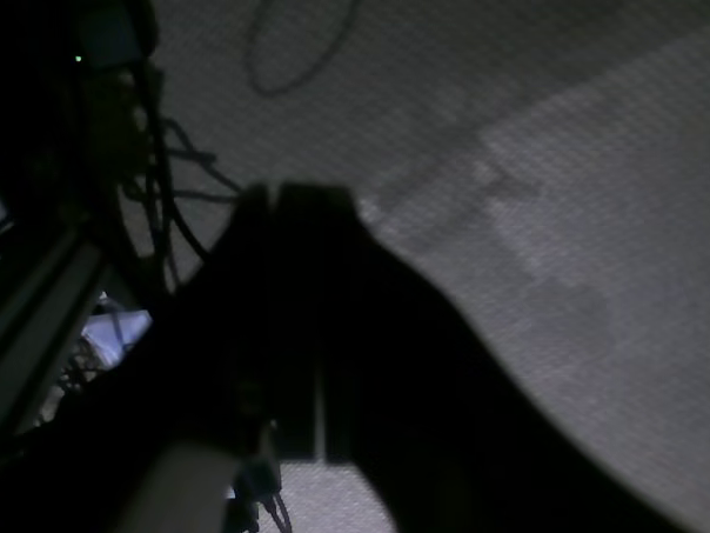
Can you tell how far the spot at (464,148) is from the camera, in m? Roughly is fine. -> 0.53 meters, roughly.
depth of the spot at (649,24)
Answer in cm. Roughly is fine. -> Depth: 52 centimeters.
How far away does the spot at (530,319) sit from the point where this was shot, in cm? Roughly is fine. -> Approximately 59 centimeters.
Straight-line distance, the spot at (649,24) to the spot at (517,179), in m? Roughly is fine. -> Close to 0.15 meters.
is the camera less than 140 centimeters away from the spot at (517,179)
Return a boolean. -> true
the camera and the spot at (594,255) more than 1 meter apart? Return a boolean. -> false
